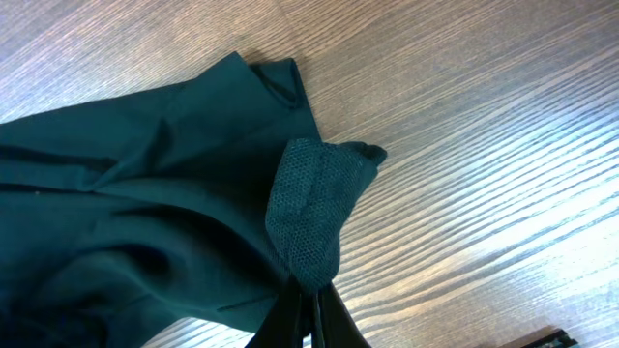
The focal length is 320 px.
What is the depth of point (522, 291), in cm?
30.5
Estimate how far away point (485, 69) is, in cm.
27.5
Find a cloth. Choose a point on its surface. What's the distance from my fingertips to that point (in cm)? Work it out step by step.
Where the fingertips would meet: at (305, 288), depth ≈ 9.5 cm
Cloth: at (179, 191), depth ≈ 30.0 cm
Ahead = object depth − fingertip depth = 30.0 − 9.5 = 20.5 cm
Right of the fingertips ≈ -12.2 cm
Down from the fingertips ≈ -1.7 cm
Total distance = √(ahead² + right² + down²) = √(20.5² + (-12.2)² + (-1.7)²) = 23.9 cm
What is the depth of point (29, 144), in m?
0.312
